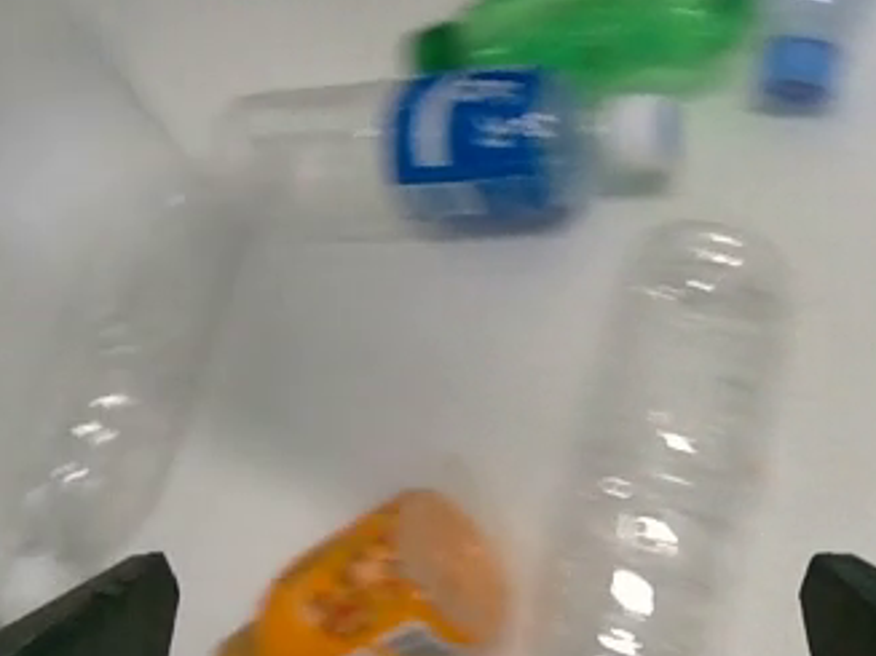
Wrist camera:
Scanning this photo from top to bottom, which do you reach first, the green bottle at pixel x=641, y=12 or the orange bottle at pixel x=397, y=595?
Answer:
the green bottle
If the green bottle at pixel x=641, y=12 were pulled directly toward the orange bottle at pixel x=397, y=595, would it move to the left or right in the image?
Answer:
left
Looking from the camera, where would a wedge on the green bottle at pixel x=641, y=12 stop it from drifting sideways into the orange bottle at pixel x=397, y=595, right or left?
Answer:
left
